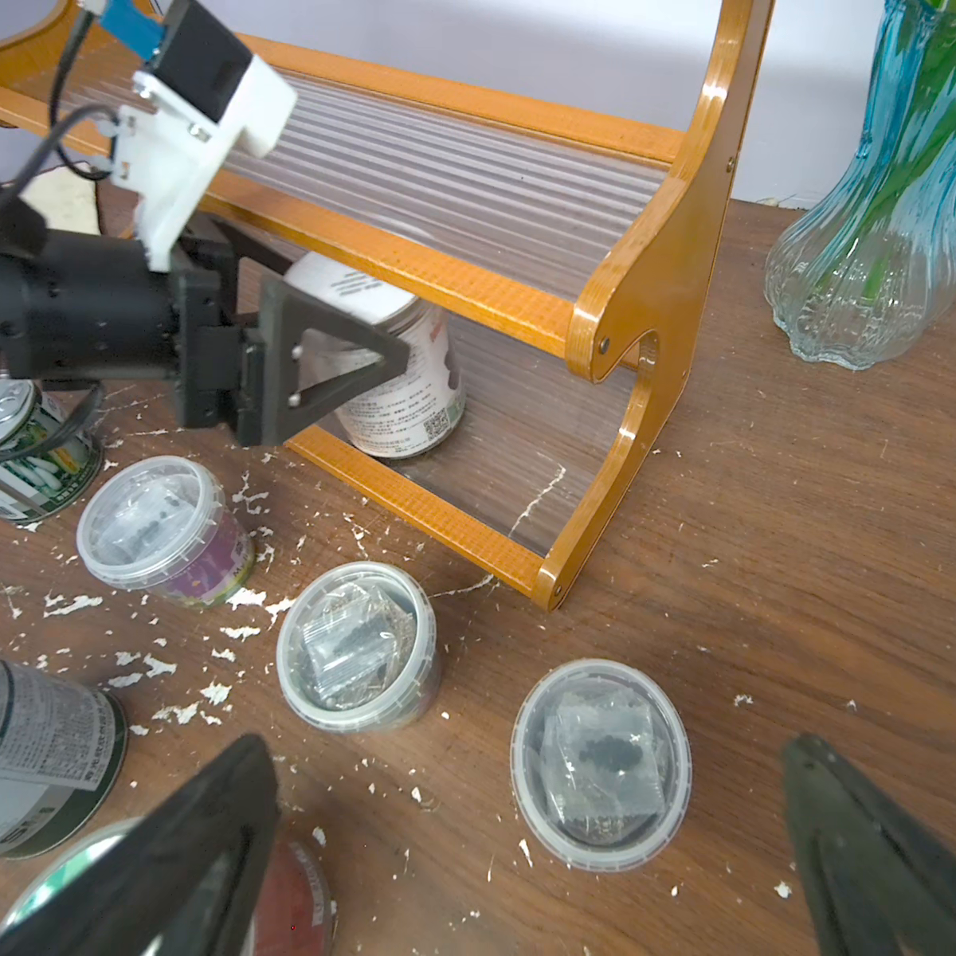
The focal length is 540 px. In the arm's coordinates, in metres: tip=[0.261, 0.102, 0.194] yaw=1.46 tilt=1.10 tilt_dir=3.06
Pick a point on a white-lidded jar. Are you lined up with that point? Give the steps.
White-lidded jar: at (406, 406)
Where the gripper would land if lowered vertically: (548, 830)
Gap right in the image ≈ -0.081 m
Gap up in the image ≈ 0.201 m
Image right, in the arm's axes = (cos(yaw), sin(yaw)) = (cos(1.46), sin(1.46)) = (0.111, 0.994)
Image up, in the arm's axes = (-sin(yaw), cos(yaw)) = (-0.994, 0.111)
Move = gap right × image right + gap up × image up = -0.081 × (0.111, 0.994) + 0.201 × (-0.994, 0.111) = (-0.209, -0.058) m
Goal = tip + move = (0.261, 0.102) + (-0.209, -0.058) = (0.052, 0.044) m
Length of the move = √((-0.209)² + (-0.058)²) = 0.217 m
Lined up (within 0.02 m)? 0.217 ≥ 0.02, so no
